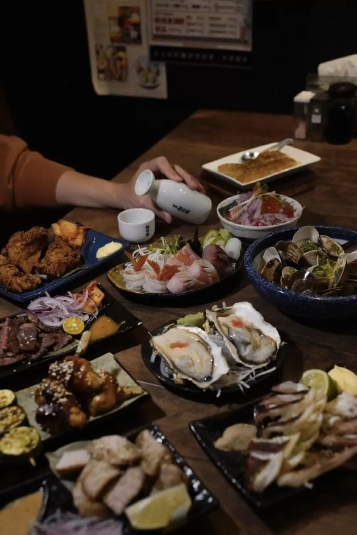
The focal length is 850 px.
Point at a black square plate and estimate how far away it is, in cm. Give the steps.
Location: (236, 458)
Opposite edges: (209, 418), (271, 505)
Apparent size = √((271 − 209)² + (505 − 418)²) = 107 px
True size ≈ 12.6 cm
Depth = focal length × true size / apparent size = 850 × 12.6 / 107 = 100.1 cm
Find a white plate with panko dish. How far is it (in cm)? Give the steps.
Location: (260, 165)
Opposite edges: (202, 168), (319, 157)
Apparent size = √((319 − 202)² + (168 − 157)²) = 118 px
True size ≈ 23.3 cm
Depth = focal length × true size / apparent size = 850 × 23.3 / 118 = 167.8 cm
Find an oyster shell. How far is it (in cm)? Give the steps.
Location: (191, 354)
Opposite edges: (158, 334), (221, 375)
Apparent size = √((221 − 158)² + (375 − 334)²) = 75 px
True size ≈ 9.8 cm
Depth = focal length × true size / apparent size = 850 × 9.8 / 75 = 111.1 cm
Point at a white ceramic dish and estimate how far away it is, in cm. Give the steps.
Location: (236, 158)
Opposite edges: (202, 168), (320, 158)
Apparent size = √((320 − 202)² + (168 − 158)²) = 118 px
True size ≈ 23.9 cm
Depth = focal length × true size / apparent size = 850 × 23.9 / 118 = 172.2 cm
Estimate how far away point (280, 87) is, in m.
2.189
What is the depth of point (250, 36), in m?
2.146
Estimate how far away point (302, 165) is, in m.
1.681
